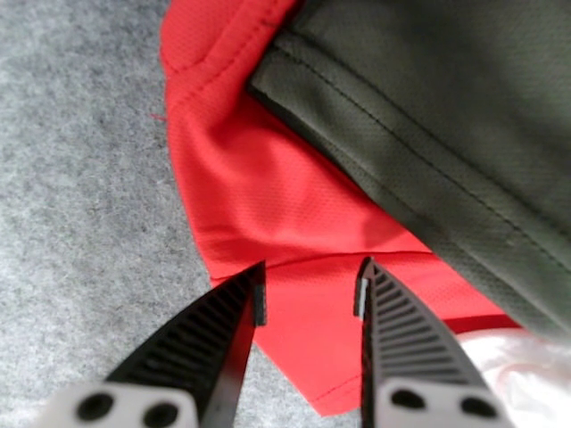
<question>hey which is further back, the surface at <287, 404> or the surface at <494, 54>
Options: the surface at <494, 54> | the surface at <287, 404></question>
<answer>the surface at <287, 404></answer>
<question>Find the distance between the surface at <125, 44> and the camera.
Options: 122 millimetres | 40 millimetres | 23 millimetres | 70 millimetres</question>
<answer>122 millimetres</answer>
<question>Any idea how far the surface at <524, 258> is from the surface at <95, 271>?
Options: 39 millimetres | 272 millimetres | 75 millimetres | 143 millimetres</question>
<answer>143 millimetres</answer>
<question>what depth is the surface at <127, 64> at
Options: 463 millimetres | 193 millimetres | 125 millimetres | 299 millimetres</question>
<answer>125 millimetres</answer>
<question>Depth to the surface at <95, 271>, please.
Options: 91 millimetres | 152 millimetres | 257 millimetres | 432 millimetres</question>
<answer>152 millimetres</answer>
